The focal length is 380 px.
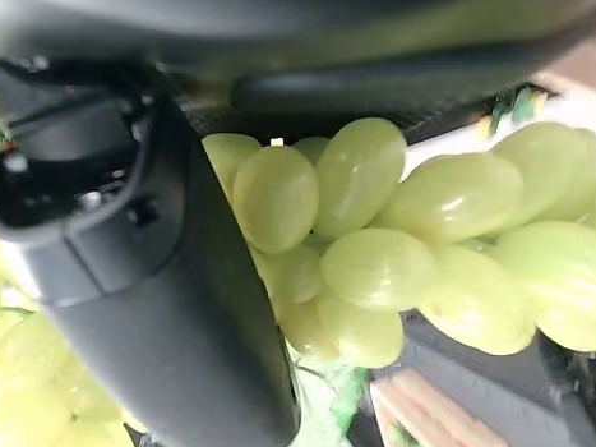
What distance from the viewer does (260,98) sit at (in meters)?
0.067

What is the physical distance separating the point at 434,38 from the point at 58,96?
1.98 inches

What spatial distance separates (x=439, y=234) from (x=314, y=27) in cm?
6.0

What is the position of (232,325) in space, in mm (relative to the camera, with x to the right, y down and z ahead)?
(-11, 17, 61)

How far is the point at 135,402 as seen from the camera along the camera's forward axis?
60mm

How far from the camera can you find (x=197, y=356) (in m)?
0.058

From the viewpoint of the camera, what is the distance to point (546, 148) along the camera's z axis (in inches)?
3.98

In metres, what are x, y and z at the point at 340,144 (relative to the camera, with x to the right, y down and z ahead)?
(0.009, -0.018, 0.092)

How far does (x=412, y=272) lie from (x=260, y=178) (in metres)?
0.038

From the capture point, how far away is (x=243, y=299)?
0.217ft

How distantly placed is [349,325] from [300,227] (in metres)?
0.026

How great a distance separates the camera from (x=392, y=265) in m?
0.082

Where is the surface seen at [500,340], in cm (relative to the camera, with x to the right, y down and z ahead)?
(4.6, 2.7, 9.3)

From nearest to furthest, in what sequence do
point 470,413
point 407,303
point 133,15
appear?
point 133,15 → point 407,303 → point 470,413

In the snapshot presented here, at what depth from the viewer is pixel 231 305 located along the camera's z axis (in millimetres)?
61

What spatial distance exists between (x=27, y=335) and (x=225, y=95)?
0.076 metres

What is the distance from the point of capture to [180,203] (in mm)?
52

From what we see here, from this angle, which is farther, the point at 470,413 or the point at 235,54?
the point at 470,413

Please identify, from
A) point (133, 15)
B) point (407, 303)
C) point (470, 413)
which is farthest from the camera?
point (470, 413)

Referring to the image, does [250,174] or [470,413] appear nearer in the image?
[250,174]

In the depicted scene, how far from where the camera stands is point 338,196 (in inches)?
3.60

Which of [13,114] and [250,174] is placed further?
[250,174]

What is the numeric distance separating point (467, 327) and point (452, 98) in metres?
0.052
